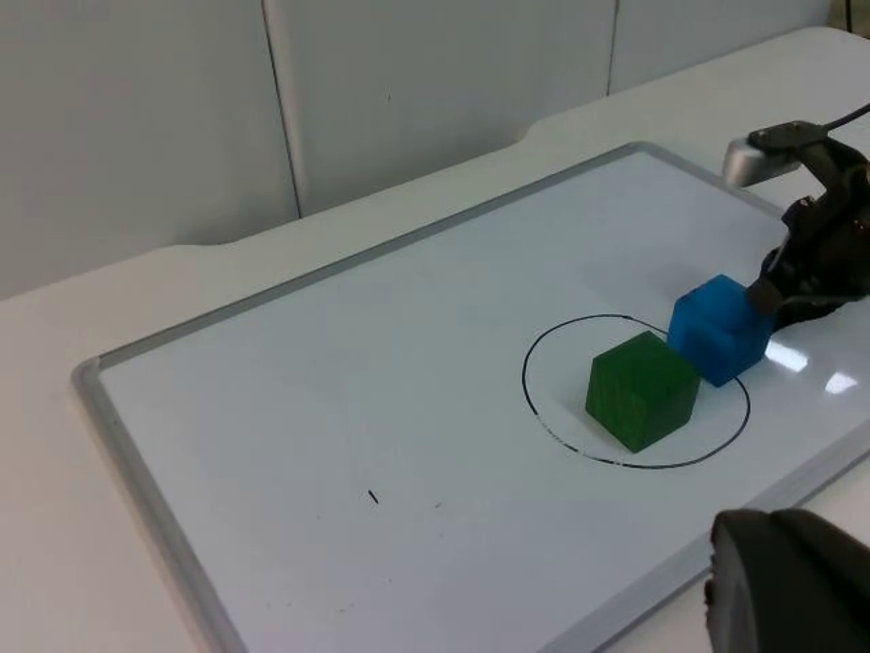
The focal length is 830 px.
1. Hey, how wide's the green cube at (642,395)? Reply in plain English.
Close to 7.1 cm.
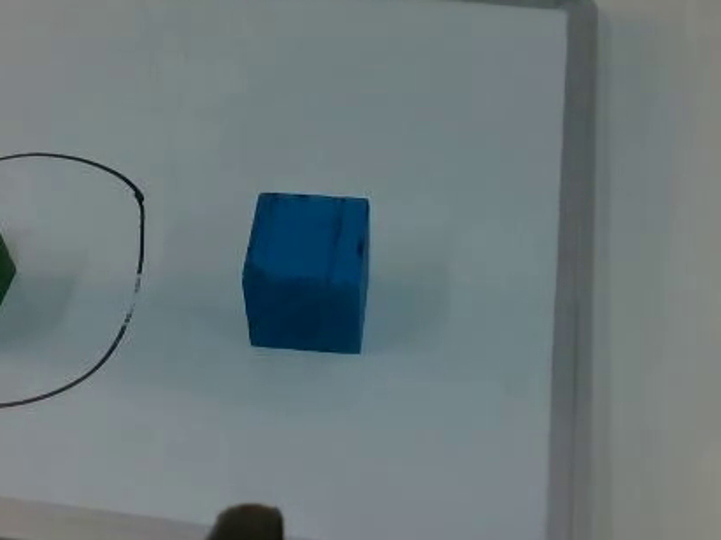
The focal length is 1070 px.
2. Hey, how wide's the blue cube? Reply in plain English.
Close to 5.0 cm.
